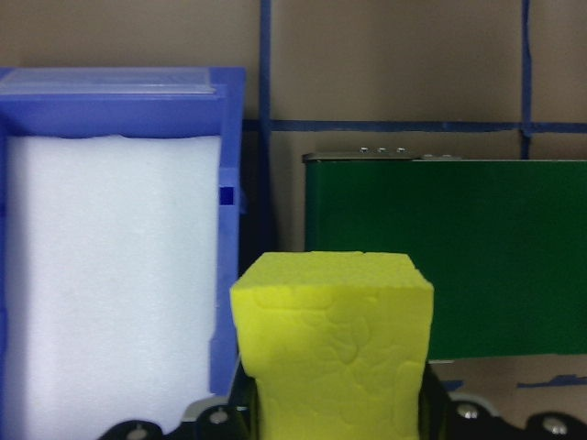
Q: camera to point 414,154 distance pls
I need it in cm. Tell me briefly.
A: Point 414,154 lies at roughly 37.5 cm from the camera.
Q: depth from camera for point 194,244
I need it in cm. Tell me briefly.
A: From the viewpoint of this photo, point 194,244 is 32.7 cm away.
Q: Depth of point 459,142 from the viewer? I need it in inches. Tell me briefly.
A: Relative to the camera, point 459,142 sits at a depth of 14.9 in.
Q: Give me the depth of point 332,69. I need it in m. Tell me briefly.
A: Point 332,69 is at a depth of 0.371 m.
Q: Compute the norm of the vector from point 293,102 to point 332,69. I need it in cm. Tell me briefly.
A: The distance separating point 293,102 and point 332,69 is roughly 4.6 cm.
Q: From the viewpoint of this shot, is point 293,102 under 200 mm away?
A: no
